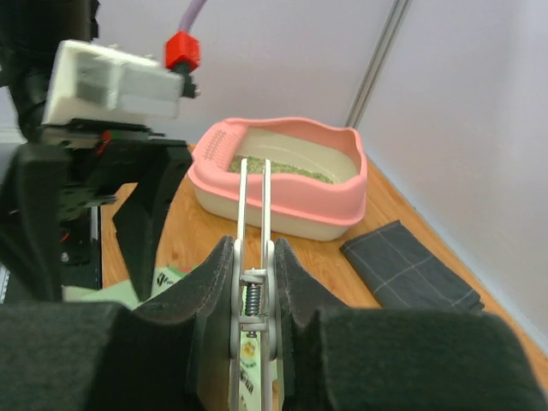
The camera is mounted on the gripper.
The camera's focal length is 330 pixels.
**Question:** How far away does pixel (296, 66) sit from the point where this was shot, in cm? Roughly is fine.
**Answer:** around 87 centimeters

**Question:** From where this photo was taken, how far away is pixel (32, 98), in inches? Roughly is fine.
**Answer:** around 8 inches

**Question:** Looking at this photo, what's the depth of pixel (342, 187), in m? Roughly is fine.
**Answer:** around 0.58 meters

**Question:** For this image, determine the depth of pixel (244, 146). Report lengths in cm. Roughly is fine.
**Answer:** around 81 centimeters

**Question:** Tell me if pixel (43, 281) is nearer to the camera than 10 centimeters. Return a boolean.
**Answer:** false

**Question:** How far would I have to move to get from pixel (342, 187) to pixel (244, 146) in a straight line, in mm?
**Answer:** around 314 millimeters

